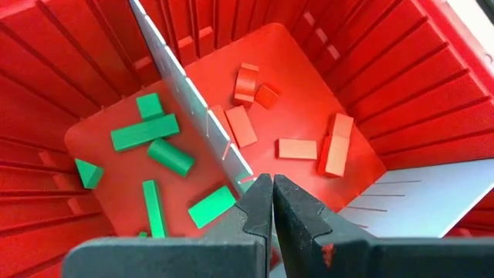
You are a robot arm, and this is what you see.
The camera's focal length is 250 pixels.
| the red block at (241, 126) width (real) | 3.1 cm |
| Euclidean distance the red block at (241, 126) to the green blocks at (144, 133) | 13.9 cm |
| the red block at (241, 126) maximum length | 6.2 cm |
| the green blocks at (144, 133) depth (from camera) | 35.7 cm |
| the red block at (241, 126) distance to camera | 37.7 cm |
